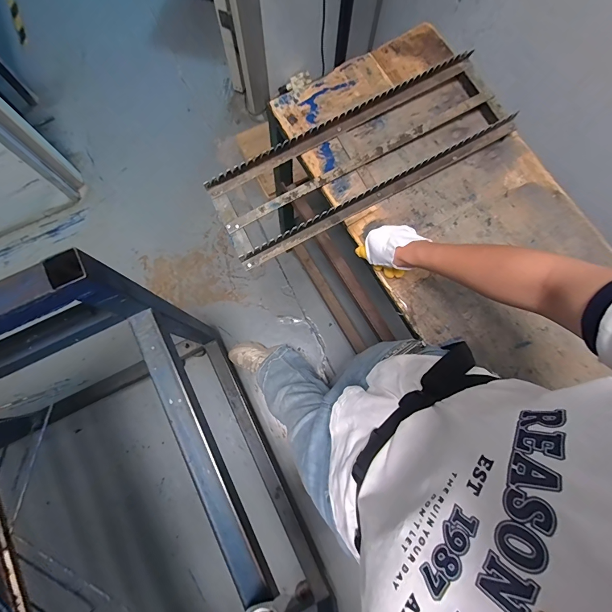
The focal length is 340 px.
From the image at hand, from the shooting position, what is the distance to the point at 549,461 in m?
0.189

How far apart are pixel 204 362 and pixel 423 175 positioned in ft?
3.213

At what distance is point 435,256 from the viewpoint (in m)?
0.464

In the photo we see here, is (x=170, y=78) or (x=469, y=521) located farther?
(x=170, y=78)

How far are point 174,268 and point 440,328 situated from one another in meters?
1.117

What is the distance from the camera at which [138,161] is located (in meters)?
1.515

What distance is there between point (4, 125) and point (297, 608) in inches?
70.75

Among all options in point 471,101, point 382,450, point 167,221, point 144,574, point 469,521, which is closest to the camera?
point 469,521

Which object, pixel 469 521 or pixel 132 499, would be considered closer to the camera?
pixel 469 521

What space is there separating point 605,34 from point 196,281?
4.505 ft

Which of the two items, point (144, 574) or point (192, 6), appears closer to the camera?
point (144, 574)

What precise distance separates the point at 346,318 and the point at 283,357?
0.841 ft

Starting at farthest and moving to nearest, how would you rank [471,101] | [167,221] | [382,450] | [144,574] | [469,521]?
1. [167,221]
2. [144,574]
3. [471,101]
4. [382,450]
5. [469,521]

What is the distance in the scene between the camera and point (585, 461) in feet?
0.592

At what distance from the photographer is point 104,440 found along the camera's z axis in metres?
1.270

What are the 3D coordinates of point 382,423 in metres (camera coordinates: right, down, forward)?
(0.087, 0.133, 0.392)

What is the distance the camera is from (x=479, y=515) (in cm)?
20.0

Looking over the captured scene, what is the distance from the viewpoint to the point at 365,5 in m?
1.137

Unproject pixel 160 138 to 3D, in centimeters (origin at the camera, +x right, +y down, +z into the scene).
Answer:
(-64.4, -74.5, 152.7)

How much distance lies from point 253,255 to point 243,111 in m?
1.200

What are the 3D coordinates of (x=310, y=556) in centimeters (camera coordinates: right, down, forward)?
(1.3, 76.3, 104.6)

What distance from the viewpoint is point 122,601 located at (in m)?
1.099

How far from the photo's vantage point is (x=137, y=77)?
1601 mm
